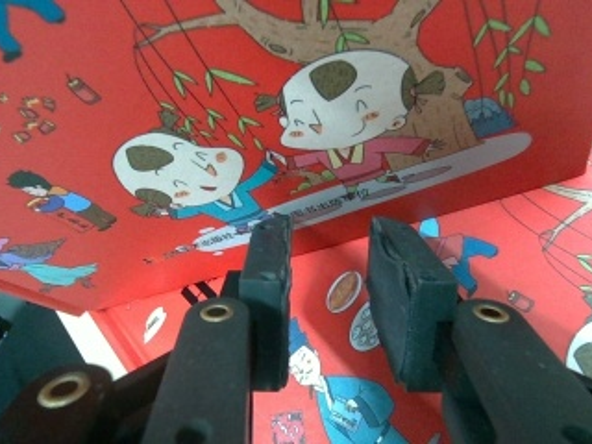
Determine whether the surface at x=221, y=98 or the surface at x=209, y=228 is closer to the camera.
The surface at x=221, y=98.
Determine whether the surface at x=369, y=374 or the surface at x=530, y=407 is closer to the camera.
The surface at x=530, y=407.
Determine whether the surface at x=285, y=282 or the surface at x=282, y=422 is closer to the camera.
The surface at x=285, y=282.
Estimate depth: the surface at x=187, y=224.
95 mm.
